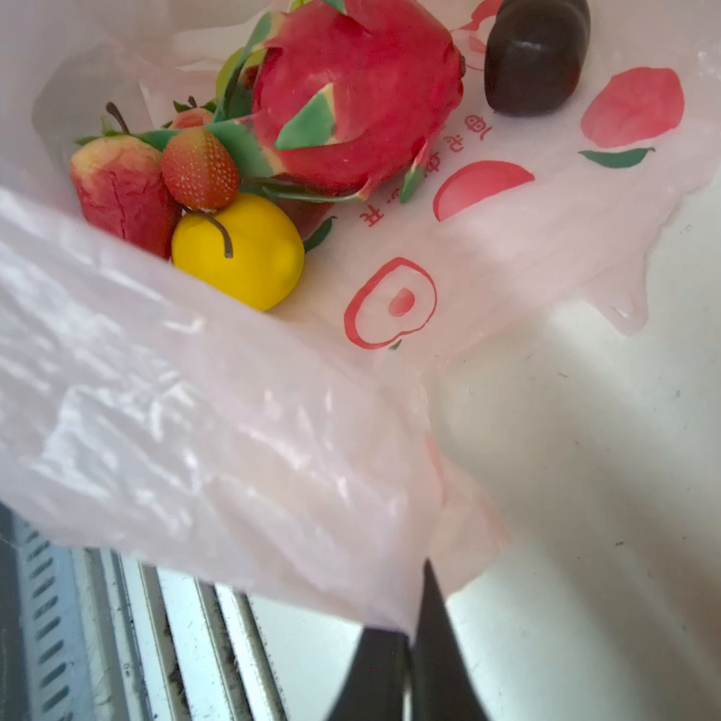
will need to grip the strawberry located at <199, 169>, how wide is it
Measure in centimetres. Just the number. 3.4
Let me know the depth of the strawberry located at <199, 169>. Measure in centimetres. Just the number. 19.4
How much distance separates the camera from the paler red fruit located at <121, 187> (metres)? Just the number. 0.197
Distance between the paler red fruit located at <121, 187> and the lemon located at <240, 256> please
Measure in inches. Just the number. 2.4
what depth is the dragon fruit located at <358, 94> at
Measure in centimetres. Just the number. 19.4
